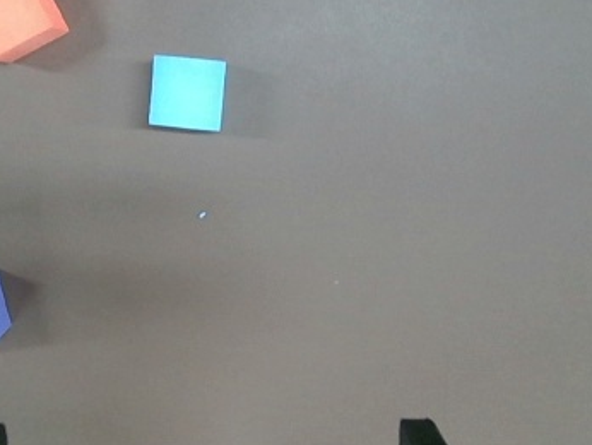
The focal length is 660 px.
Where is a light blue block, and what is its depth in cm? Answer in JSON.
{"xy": [189, 84], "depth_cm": 55.5}
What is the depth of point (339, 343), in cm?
65.6
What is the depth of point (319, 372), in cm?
66.0
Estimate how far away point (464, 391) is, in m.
0.667
